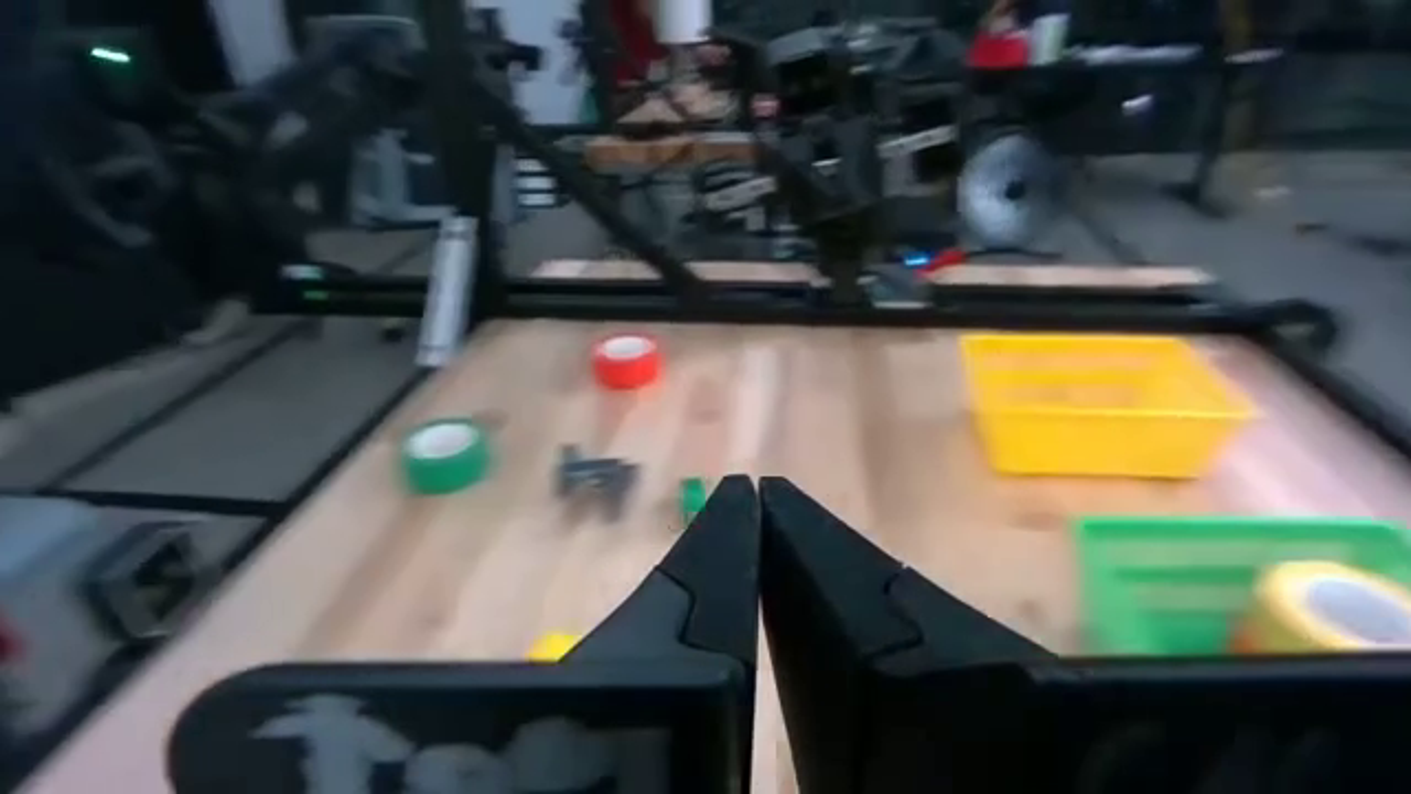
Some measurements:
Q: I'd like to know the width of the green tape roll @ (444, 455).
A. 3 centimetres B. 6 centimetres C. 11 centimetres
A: B
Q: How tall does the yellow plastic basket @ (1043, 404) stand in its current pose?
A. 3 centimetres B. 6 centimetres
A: B
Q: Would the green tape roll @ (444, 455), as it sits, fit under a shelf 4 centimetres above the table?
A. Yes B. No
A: A
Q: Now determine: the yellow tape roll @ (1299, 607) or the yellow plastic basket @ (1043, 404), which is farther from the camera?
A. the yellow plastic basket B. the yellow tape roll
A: A
